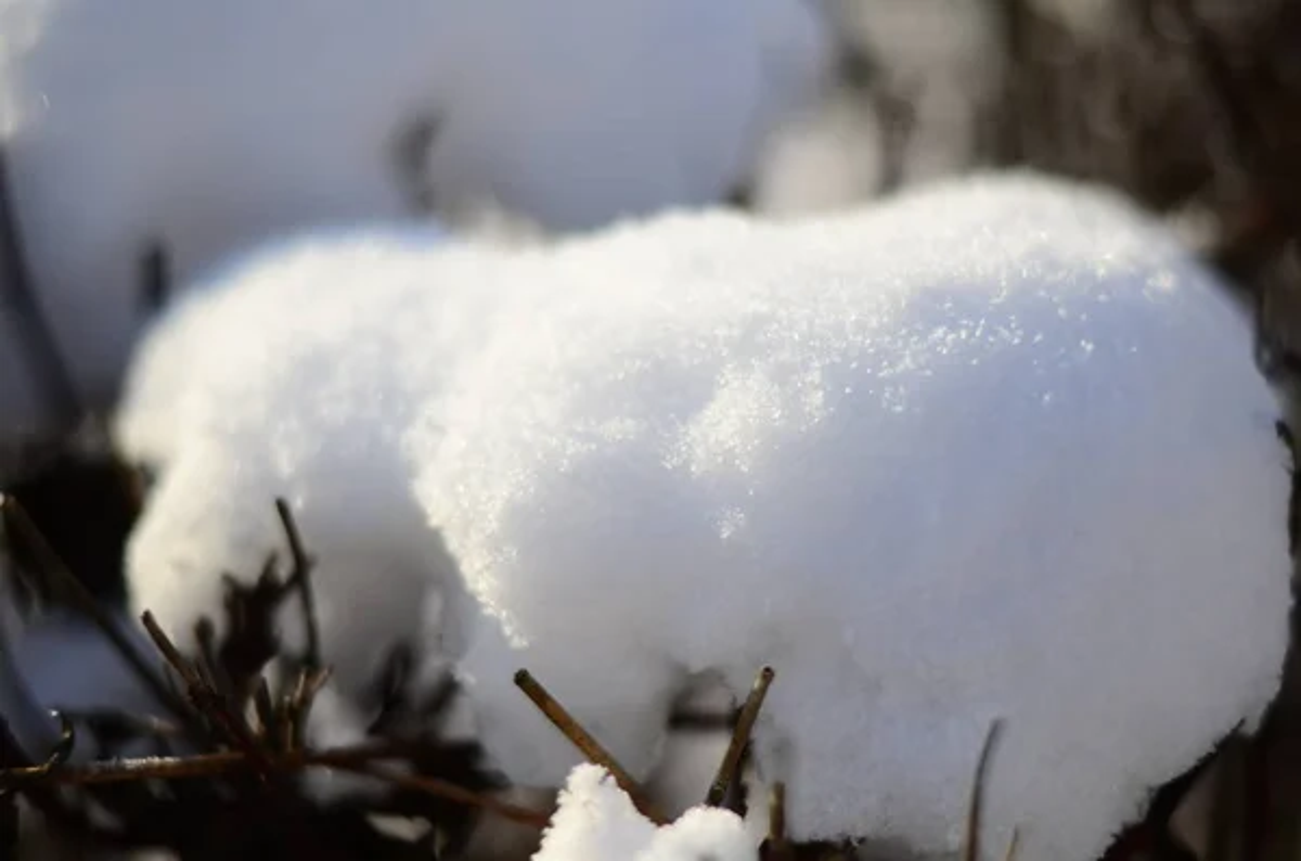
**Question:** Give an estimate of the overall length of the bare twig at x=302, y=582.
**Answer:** roughly 1.8 centimeters

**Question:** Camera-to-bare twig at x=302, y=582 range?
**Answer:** roughly 23.3 centimeters

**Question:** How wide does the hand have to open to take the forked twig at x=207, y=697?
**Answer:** roughly 0.3 centimeters

